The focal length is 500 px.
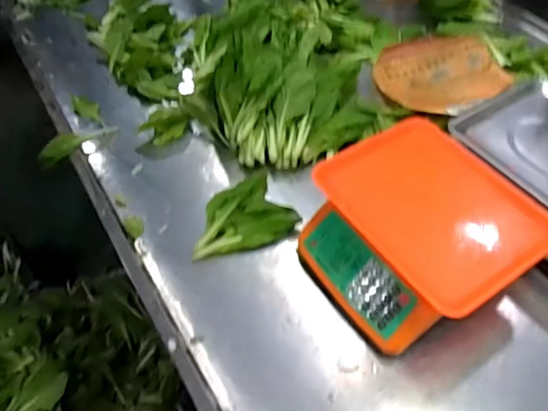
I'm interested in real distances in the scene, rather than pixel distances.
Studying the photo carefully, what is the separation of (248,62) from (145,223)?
33.7cm

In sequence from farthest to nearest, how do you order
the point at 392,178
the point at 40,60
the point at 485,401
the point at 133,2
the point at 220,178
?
the point at 133,2
the point at 40,60
the point at 220,178
the point at 392,178
the point at 485,401

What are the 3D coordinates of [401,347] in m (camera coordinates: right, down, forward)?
(0.172, 0.190, 0.654)

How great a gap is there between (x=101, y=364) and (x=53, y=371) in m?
0.099

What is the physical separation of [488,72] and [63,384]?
3.666 ft

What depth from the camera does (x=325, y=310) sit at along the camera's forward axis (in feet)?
2.369

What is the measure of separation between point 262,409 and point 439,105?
2.115 ft

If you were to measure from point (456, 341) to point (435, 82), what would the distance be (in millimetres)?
571

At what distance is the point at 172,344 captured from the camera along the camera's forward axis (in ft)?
2.210

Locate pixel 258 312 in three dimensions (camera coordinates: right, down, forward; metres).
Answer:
(-0.021, 0.157, 0.734)

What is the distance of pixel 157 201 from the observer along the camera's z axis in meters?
0.889

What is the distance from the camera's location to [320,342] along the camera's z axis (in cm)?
69.1

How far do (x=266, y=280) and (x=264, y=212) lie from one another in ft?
0.370

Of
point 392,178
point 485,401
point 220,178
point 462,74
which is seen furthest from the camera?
point 462,74

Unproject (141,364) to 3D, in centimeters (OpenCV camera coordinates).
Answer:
(-31.3, 37.7, 120.5)

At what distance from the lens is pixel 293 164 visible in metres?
0.898

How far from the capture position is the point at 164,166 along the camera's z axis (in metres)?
0.939

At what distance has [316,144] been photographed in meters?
0.901

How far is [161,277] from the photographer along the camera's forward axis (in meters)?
0.767

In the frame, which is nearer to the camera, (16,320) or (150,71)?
(150,71)

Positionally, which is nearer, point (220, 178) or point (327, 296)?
point (327, 296)

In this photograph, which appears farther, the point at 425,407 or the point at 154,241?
the point at 154,241

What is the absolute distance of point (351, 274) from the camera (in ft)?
2.286
